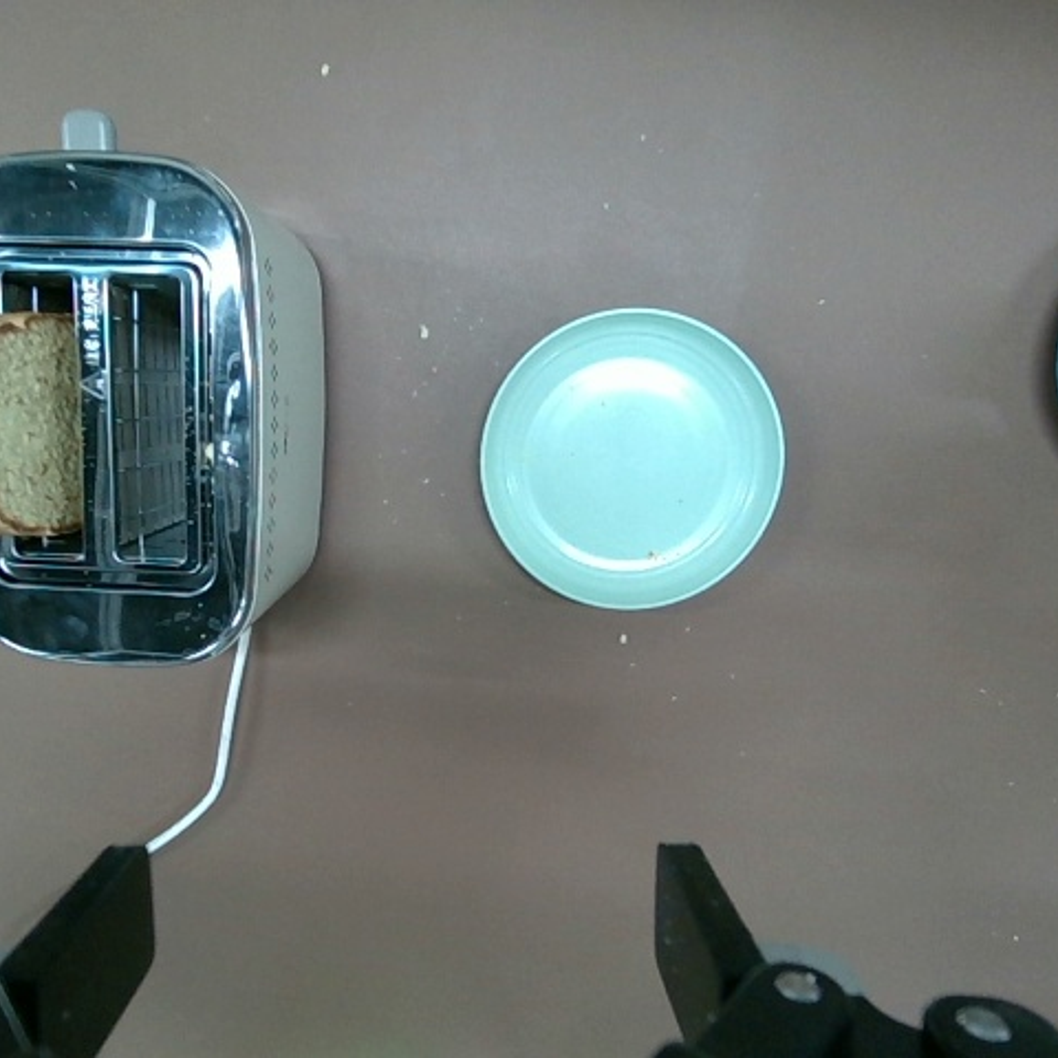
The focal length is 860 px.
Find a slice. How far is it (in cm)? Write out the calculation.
Pixel: (9, 373)
Edge pixels: (9, 314), (9, 534)
Span in pixels = 534 - 314 = 220 px
Physical span ≈ 10.0 cm
Distance = focal length · physical span / span in pixels = 860 · 10.0 / 220 = 39.1 cm
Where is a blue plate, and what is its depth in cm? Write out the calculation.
Pixel: (633, 430)
Edge pixels: (481, 459), (783, 459)
Span in pixels = 783 - 481 = 302 px
Physical span ≈ 19.8 cm
Distance = focal length · physical span / span in pixels = 860 · 19.8 / 302 = 56.4 cm
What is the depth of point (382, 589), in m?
0.61
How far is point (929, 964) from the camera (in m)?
0.64
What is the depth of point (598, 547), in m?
0.59
